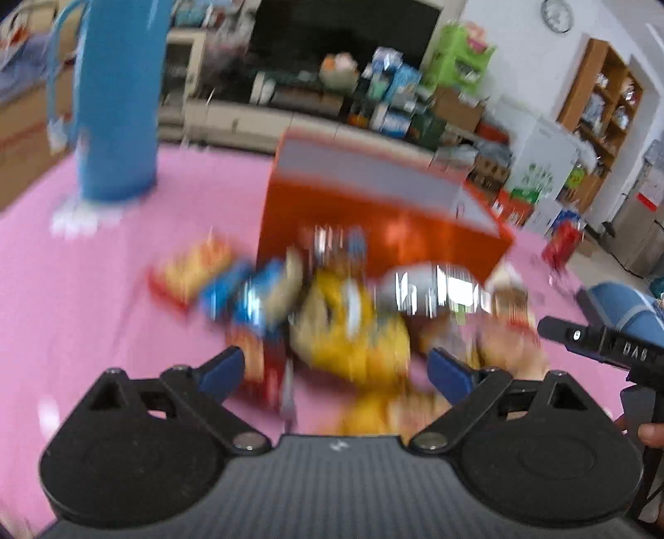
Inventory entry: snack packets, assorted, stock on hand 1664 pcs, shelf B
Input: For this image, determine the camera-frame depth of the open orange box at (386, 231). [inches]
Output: around 11.9 in
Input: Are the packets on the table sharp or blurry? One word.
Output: Blurry
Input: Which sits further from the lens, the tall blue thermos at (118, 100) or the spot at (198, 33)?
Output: the spot at (198, 33)
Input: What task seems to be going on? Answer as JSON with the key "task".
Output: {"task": "handling packets on a table beside an open box"}
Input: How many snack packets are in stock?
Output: 1664 pcs
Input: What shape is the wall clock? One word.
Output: Round
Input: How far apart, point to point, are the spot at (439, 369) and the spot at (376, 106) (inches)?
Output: around 66.1 in
